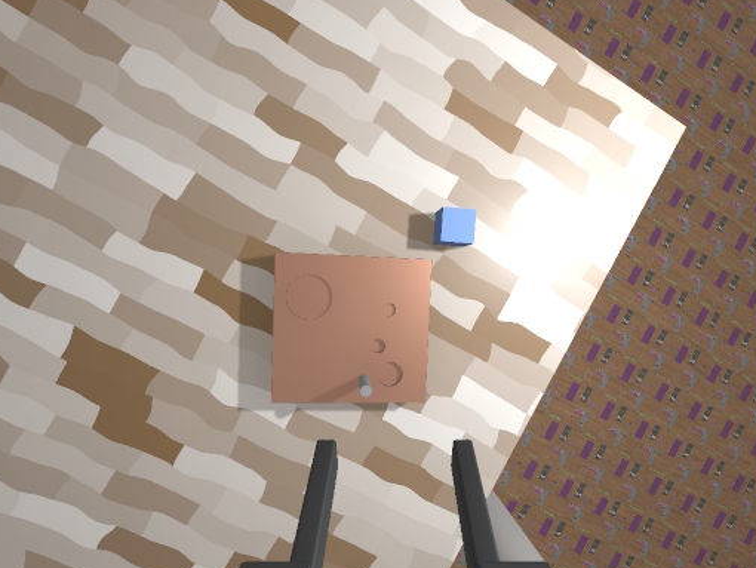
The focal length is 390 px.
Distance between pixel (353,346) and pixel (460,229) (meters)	0.18
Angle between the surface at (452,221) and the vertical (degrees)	90
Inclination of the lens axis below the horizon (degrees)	85
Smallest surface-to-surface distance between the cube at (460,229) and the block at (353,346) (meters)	0.02
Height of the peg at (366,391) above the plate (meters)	0.05
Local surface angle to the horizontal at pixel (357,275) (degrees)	0
